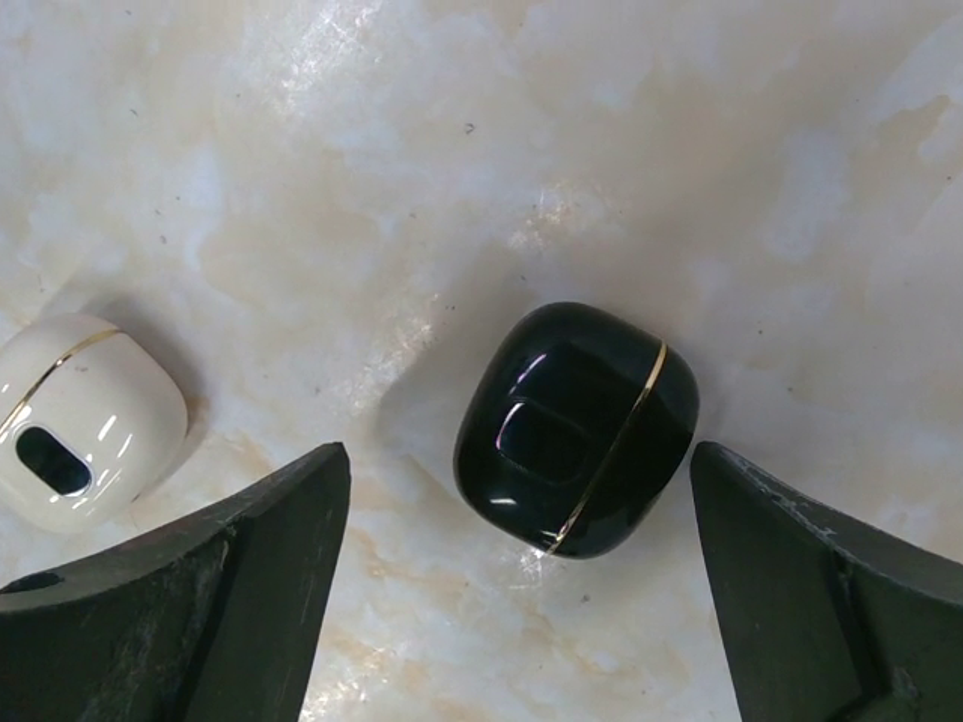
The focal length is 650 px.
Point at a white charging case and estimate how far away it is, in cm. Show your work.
Pixel: (74, 414)
Endpoints: (0, 495), (144, 350)
Apparent span = √((144 - 0)² + (495 - 350)²) = 204 px
Real span ≈ 5.0 cm
Depth = focal length × real span / apparent span = 650 × 5.0 / 204 = 15.9 cm
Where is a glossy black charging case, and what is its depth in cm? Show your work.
Pixel: (575, 436)
Endpoints: (522, 538), (629, 325)
Apparent span = √((629 - 522)² + (538 - 325)²) = 238 px
Real span ≈ 5.0 cm
Depth = focal length × real span / apparent span = 650 × 5.0 / 238 = 13.7 cm
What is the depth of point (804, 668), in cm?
8.9
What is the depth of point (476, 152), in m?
0.140
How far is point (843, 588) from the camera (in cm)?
7.8
